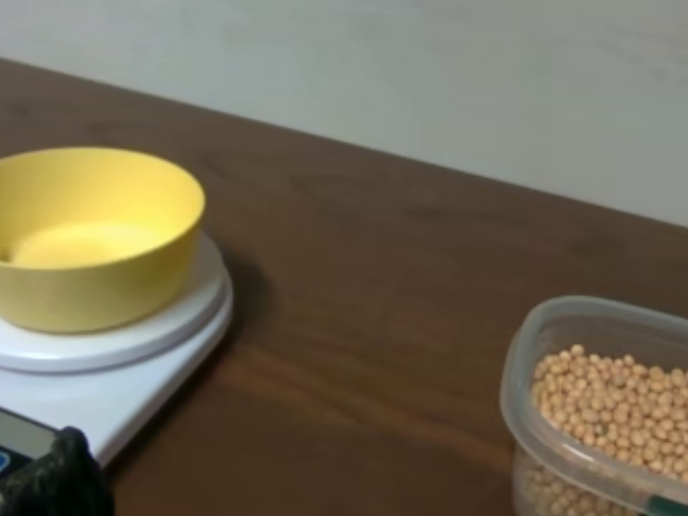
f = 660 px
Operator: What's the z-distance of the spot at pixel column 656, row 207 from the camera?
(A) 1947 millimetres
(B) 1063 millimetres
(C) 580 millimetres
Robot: C
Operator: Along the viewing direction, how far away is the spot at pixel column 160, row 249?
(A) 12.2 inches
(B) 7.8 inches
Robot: A
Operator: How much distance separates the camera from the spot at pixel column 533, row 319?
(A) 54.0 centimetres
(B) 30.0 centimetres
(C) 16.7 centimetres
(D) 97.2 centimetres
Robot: B
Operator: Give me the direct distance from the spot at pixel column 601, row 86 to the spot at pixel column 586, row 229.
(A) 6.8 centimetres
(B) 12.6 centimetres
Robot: B
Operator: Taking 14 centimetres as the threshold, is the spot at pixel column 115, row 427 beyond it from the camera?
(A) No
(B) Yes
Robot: B
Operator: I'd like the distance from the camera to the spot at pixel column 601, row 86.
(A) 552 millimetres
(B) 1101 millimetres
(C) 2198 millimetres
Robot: A
